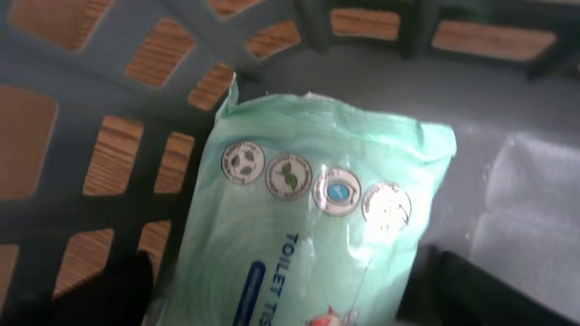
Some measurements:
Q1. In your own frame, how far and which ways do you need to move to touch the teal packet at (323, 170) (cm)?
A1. 1.1 centimetres right, 2.9 centimetres up and 1.2 centimetres forward

